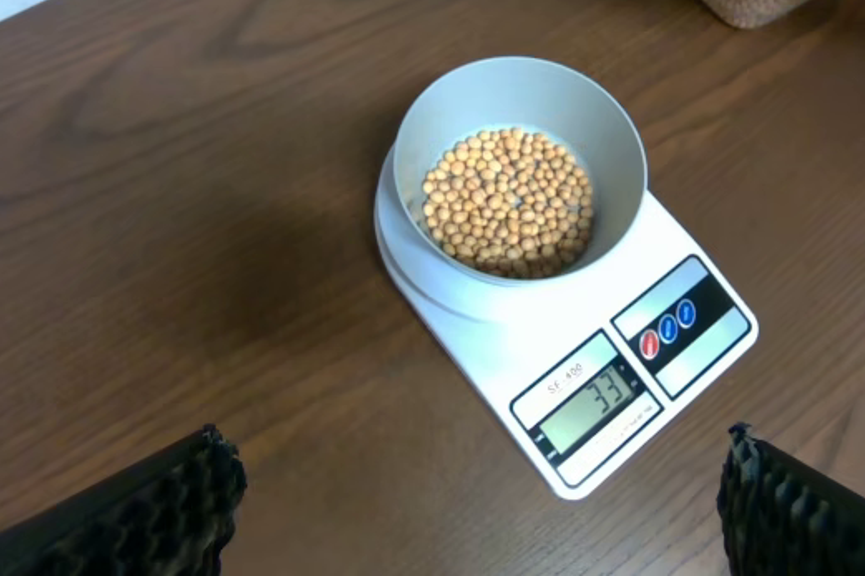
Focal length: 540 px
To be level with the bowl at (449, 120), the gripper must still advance 22.1 centimeters.
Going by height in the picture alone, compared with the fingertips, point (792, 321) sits higher.
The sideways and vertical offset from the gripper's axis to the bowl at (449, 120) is 1.9 centimeters left and 2.2 centimeters up.
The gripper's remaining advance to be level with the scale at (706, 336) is 18.7 centimeters.
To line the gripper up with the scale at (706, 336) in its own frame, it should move 12.5 centimeters right and 9.0 centimeters down.
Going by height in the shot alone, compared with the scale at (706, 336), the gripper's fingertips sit lower.
